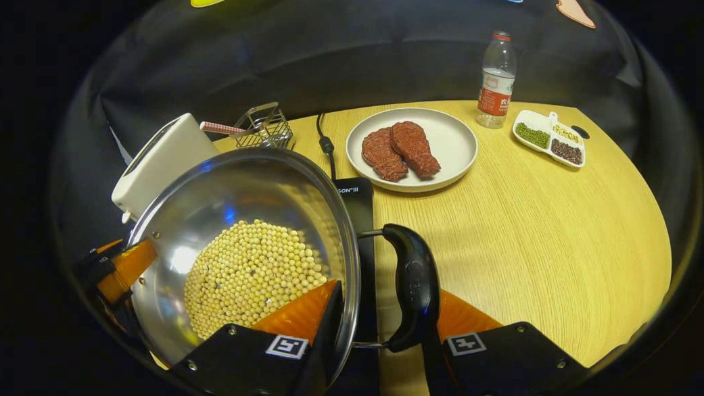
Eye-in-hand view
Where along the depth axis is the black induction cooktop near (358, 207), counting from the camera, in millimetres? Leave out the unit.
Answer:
239
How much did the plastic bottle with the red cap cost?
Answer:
Can't tell from the photo.
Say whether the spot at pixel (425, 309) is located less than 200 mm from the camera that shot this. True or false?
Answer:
True.
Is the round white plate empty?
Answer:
No.
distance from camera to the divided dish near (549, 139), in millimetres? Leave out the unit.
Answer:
267
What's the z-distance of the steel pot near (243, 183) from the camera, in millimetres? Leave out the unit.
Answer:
204
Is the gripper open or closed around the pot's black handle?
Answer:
It looks closed on the handle.
